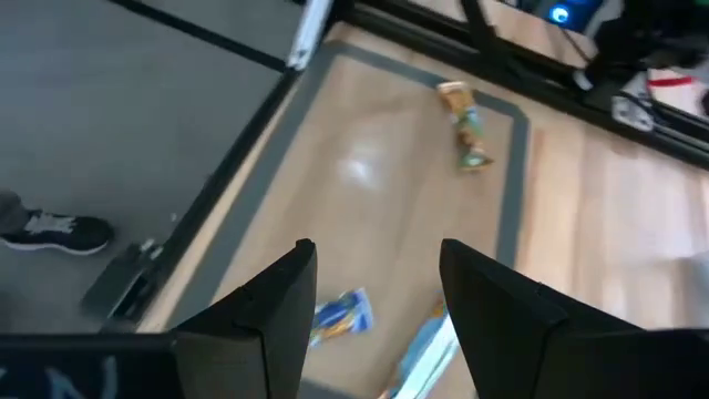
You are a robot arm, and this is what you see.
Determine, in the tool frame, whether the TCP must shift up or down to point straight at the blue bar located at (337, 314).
Down
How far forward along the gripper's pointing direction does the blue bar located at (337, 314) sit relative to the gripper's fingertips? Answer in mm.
156 mm
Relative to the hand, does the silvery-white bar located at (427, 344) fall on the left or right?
Right
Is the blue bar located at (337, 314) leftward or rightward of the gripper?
Left
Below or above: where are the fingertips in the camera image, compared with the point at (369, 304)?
Above
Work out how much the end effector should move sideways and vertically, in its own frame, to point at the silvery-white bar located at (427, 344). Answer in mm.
Right by 53 mm, down by 168 mm
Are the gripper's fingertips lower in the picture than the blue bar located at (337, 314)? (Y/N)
N
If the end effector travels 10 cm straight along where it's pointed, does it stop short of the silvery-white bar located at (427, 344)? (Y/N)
Y
